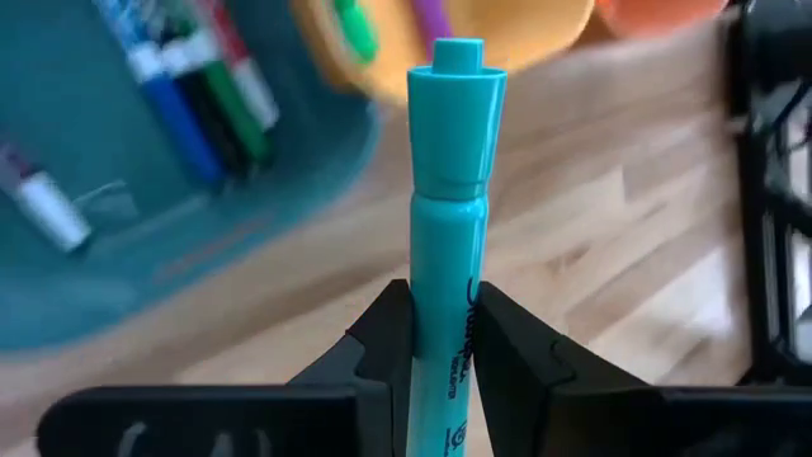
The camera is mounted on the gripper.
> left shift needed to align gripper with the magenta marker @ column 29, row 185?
yes
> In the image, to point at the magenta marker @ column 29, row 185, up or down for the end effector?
up
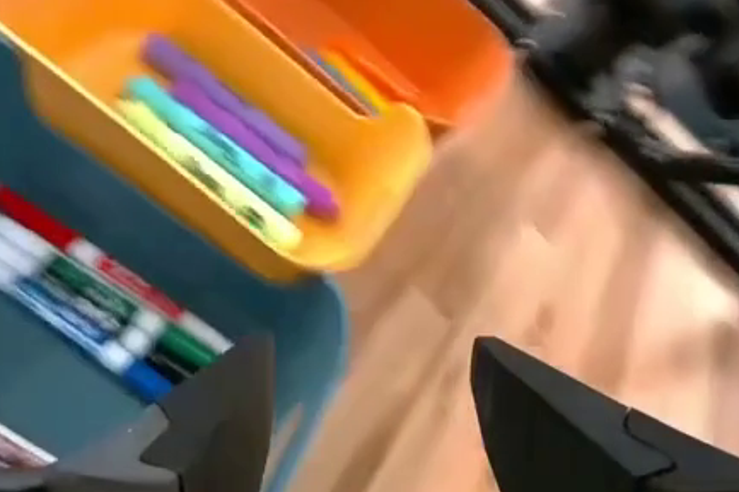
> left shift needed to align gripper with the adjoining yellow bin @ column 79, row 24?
yes
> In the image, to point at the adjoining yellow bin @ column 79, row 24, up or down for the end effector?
up
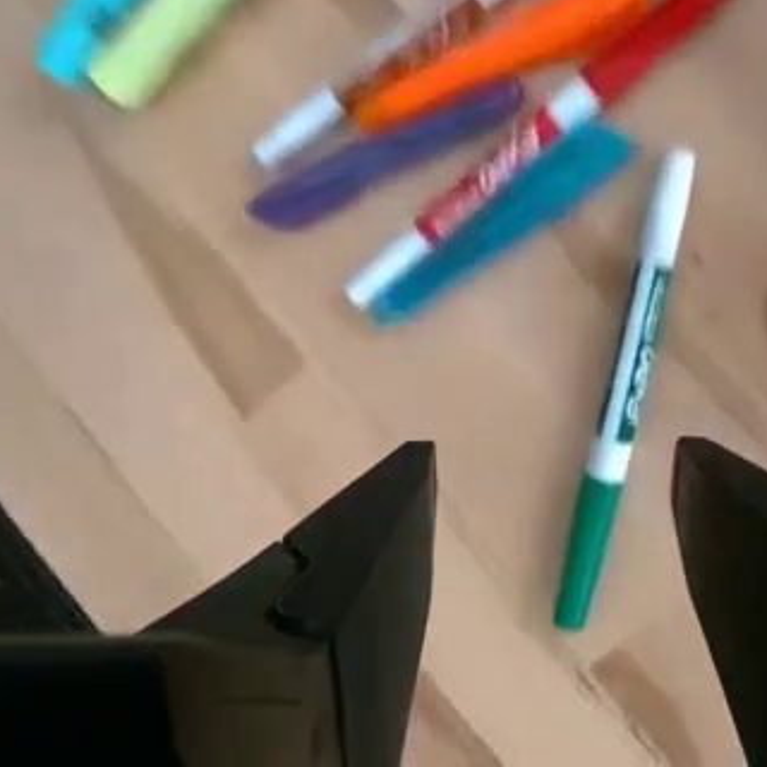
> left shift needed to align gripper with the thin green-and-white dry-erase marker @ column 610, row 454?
no
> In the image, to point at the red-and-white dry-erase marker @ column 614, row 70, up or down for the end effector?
up
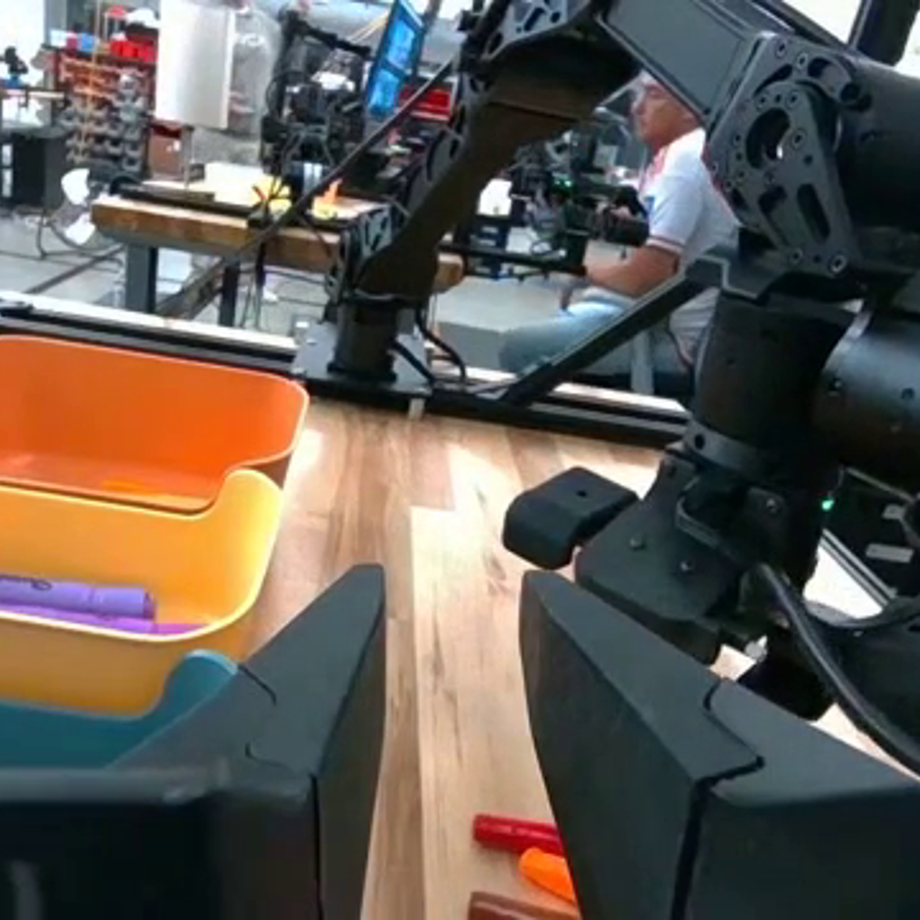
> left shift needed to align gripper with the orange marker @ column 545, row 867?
no
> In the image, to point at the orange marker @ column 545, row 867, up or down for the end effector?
down
